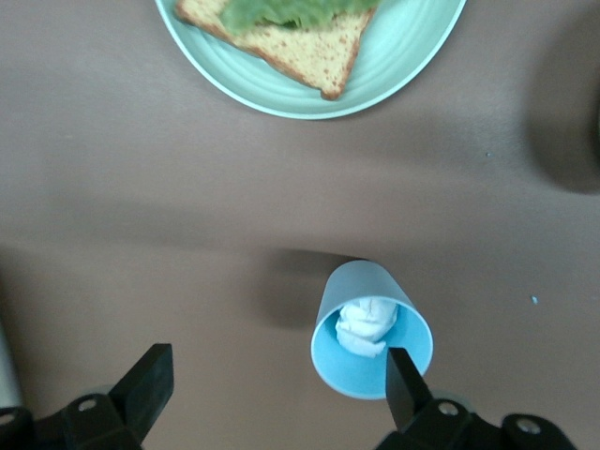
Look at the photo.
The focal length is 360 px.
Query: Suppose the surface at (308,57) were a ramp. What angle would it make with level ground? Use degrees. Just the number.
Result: 1
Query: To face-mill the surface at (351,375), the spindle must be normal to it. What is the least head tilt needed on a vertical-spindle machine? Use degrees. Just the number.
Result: 78
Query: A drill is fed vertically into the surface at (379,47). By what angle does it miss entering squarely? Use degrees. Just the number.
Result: 12
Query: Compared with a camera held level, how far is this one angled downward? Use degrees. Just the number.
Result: 72
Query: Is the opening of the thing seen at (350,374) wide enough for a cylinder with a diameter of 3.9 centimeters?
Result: Yes
